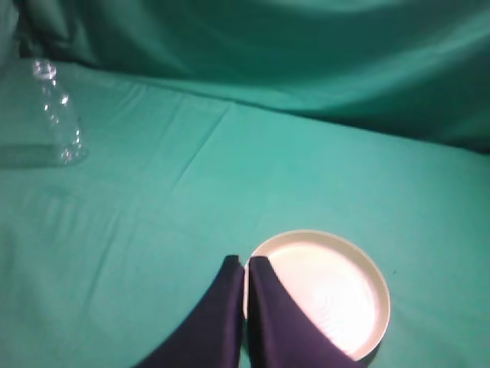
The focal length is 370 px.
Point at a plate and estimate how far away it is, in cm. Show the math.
Location: (329, 291)
Edges: (288, 231), (383, 336)
Size in the image = sqrt((383 - 288)^2 + (336 - 231)^2) = 142 px
Real size ≈ 18.0 cm
Distance = focal length * real size / size in the image = 370 * 18.0 / 142 = 46.9 cm
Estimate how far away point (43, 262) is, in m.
0.540
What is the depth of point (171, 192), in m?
0.651
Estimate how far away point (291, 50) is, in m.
0.775
